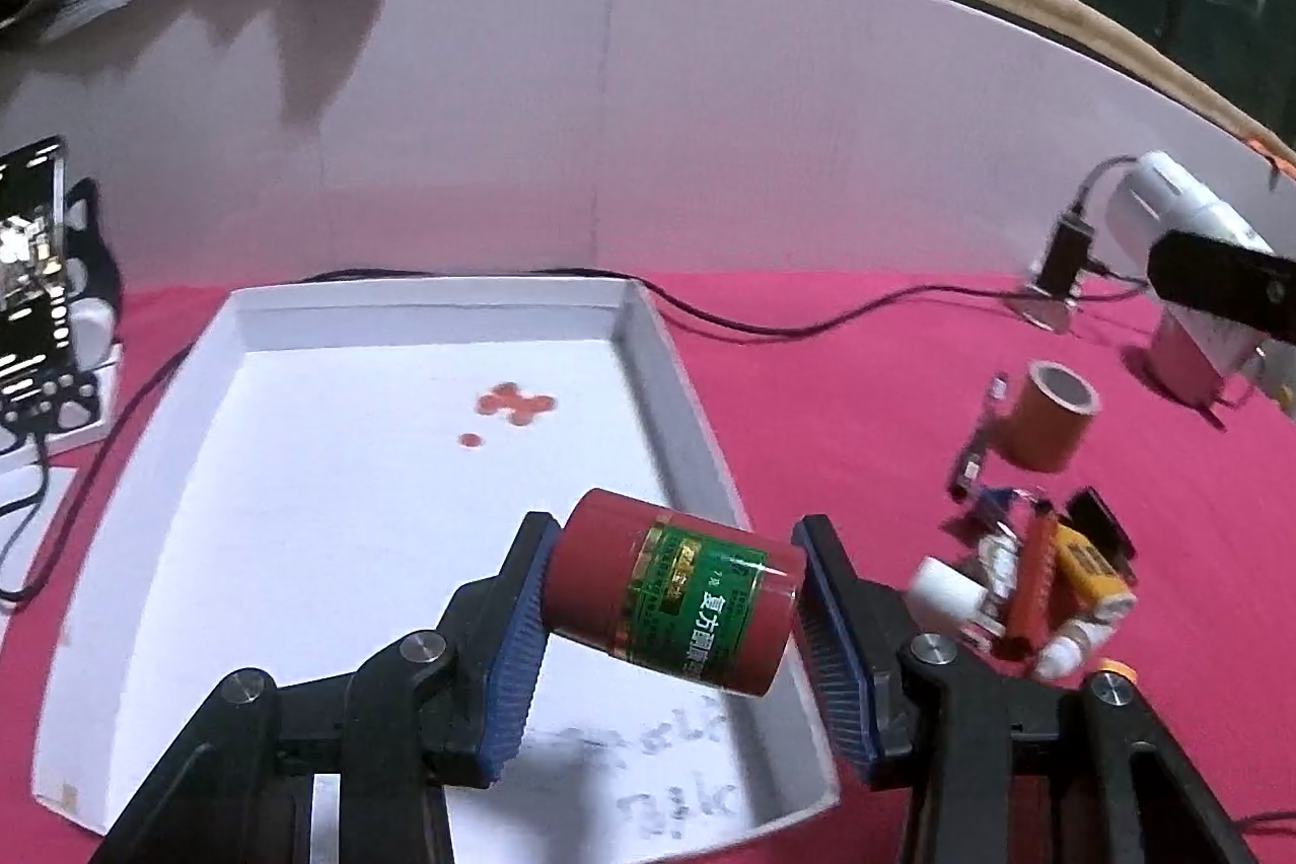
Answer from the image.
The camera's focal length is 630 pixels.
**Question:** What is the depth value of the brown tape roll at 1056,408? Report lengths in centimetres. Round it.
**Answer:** Looks like 30 centimetres.

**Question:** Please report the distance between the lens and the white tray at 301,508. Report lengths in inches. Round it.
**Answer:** That's 9 inches.

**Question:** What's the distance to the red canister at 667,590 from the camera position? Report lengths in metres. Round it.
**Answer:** That's 0.09 metres.

